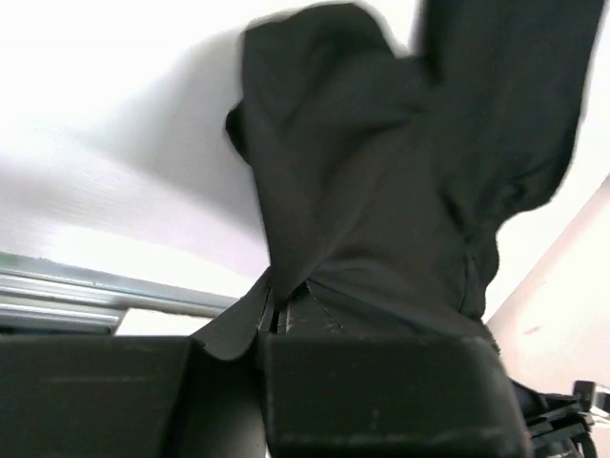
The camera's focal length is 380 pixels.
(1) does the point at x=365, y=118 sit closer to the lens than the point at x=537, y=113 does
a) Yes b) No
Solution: a
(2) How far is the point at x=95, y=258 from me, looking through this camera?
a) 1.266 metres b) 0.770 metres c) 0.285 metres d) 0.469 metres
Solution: c
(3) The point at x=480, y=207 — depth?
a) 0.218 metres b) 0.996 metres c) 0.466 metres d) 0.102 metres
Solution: c
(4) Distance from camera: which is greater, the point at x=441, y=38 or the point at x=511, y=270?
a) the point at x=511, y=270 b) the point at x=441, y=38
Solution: a
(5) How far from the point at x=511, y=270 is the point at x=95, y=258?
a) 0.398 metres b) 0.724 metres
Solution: b
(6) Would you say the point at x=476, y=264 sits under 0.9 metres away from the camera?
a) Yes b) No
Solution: a
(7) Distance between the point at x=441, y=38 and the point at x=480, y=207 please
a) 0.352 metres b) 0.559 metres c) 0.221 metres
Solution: c
